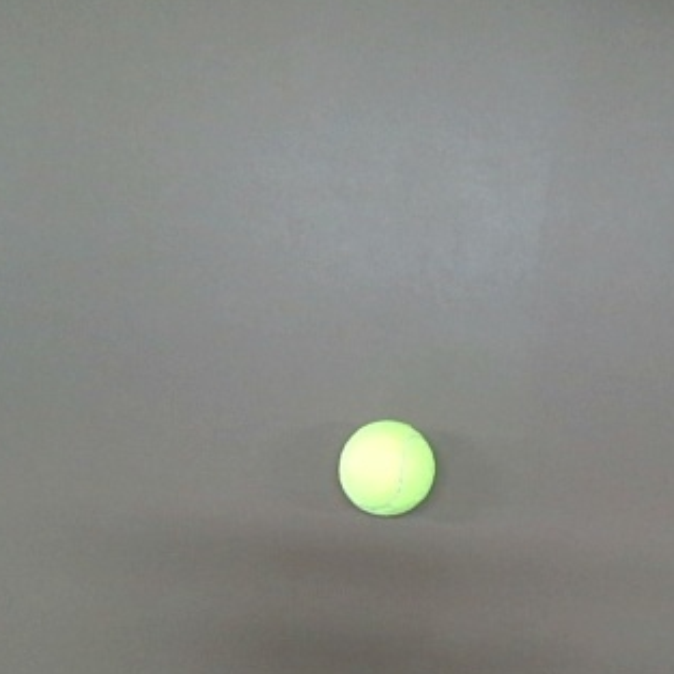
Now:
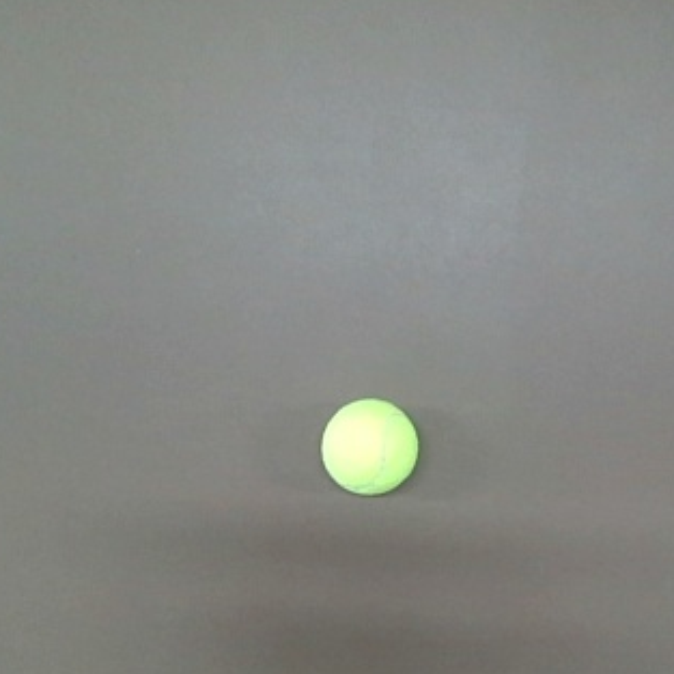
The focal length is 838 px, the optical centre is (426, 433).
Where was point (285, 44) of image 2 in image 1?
[314, 67]
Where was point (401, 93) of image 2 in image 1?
[428, 119]
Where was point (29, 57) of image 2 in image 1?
[60, 72]
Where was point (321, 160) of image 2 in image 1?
[347, 182]
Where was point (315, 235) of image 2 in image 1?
[338, 256]
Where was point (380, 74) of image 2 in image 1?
[407, 100]
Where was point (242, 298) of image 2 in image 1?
[263, 316]
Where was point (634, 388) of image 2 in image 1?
[650, 416]
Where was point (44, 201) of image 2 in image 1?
[70, 215]
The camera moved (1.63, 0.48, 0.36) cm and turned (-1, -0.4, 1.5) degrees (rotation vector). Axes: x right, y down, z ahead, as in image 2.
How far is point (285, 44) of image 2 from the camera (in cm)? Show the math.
Match in image 1: (314, 67)
Lens distortion: small
Corrected for the turn = (314, 67) rotated by (1, 0.4, -1.5) degrees = (309, 53)
Parallax in x = 309 - 285 = 24 px
Pixels from centre = 309 - 426 = -117 px
Depth = (focal length * move right - pixels from centre * move ahead) / parallax = (838 * 1.63 - (-117) * 0.36) / 24 = (1365.94 - (-42.12)) / 24 = 1408.06 / 24 = 58.7 cm
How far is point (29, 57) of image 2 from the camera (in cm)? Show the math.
Match in image 1: (60, 72)
Lens distortion: small
Corrected for the turn = (60, 72) rotated by (1, 0.4, -1.5) degrees = (55, 65)
Parallax in x = 55 - 29 = 26 px
Pixels from centre = 55 - 426 = -371 px
Depth = (focal length * move right - pixels from centre * move ahead) / parallax = (838 * 1.63 - (-371) * 0.36) / 26 = (1365.94 - (-133.56)) / 26 = 1499.5 / 26 = 57.7 cm
